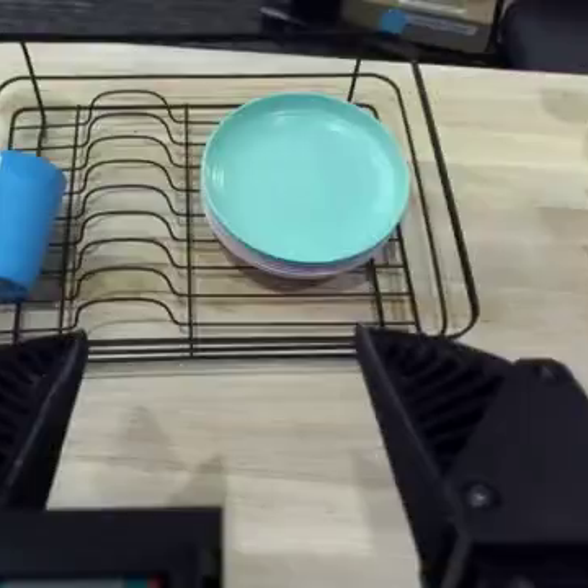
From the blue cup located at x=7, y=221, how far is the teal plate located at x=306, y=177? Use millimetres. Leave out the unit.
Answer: 253
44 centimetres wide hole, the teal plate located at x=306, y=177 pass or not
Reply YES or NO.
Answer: YES
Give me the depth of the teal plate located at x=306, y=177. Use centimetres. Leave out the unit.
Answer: 52.4
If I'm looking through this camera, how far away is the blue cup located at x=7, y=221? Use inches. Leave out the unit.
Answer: 18.2
